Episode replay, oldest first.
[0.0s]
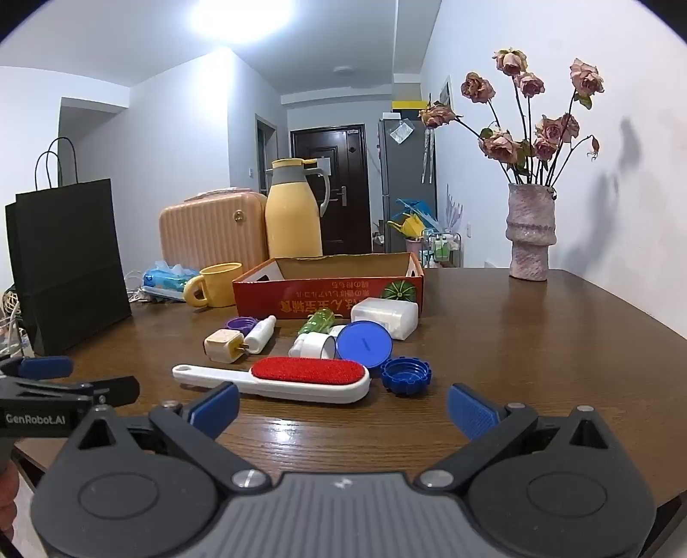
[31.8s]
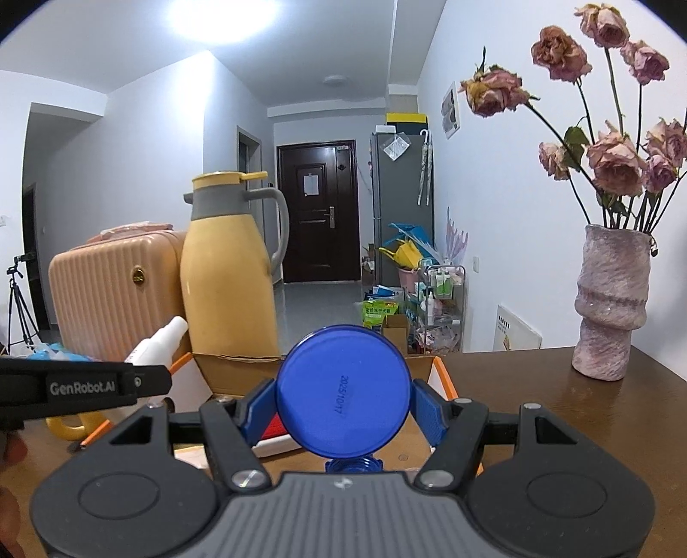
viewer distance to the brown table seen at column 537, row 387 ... 40.2 cm.
